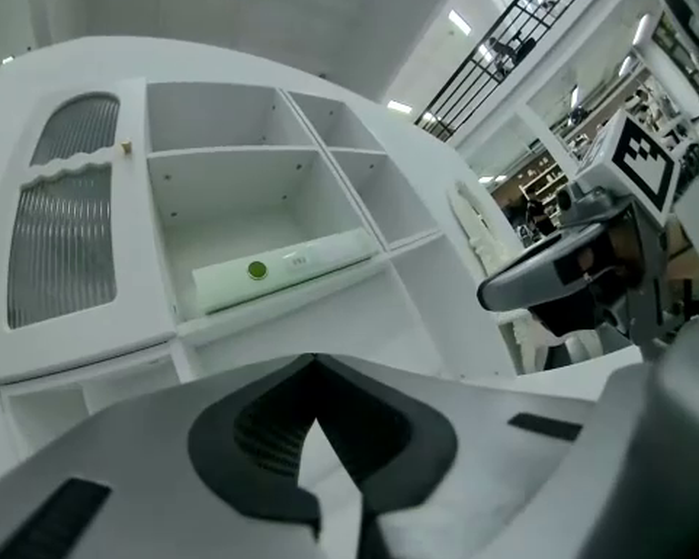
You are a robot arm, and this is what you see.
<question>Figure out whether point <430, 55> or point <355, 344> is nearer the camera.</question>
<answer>Point <355, 344></answer>
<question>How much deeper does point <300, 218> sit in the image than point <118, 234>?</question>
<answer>44.9 cm</answer>
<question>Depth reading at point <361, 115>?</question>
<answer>126.4 cm</answer>
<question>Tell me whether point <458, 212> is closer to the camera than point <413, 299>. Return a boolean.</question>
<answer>False</answer>
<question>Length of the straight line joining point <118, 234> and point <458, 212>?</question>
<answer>152.7 cm</answer>
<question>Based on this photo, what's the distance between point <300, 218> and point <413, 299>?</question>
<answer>49.7 cm</answer>
